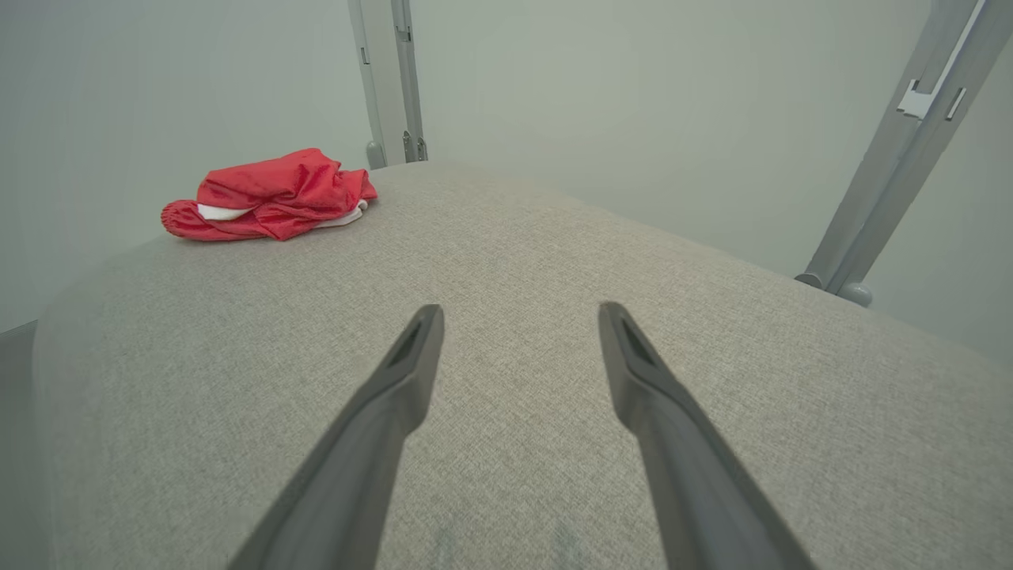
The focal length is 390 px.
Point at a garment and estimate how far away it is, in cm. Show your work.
Pixel: (269, 195)
Opposite edges: (163, 225), (368, 177)
Size in pixels = sqrt((368 - 163)^2 + (225 - 177)^2) = 211 px
Real size ≈ 19.5 cm
Depth = focal length * real size / size in pixels = 390 * 19.5 / 211 = 36.0 cm
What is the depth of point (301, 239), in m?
0.363
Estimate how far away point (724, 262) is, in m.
0.350
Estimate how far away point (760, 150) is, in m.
0.545
